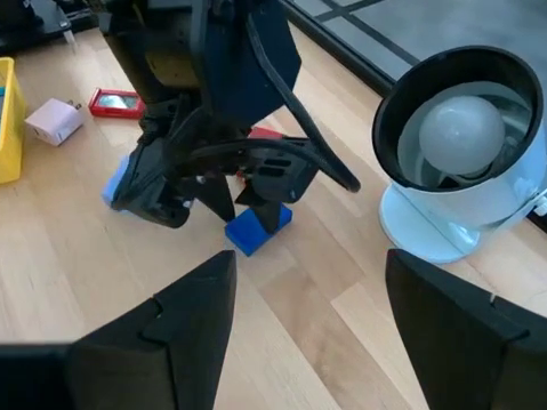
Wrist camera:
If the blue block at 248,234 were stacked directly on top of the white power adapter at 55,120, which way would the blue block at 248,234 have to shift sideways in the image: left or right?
Left.
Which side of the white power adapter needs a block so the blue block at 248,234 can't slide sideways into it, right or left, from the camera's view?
Right.
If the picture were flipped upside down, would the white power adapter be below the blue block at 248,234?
Yes.
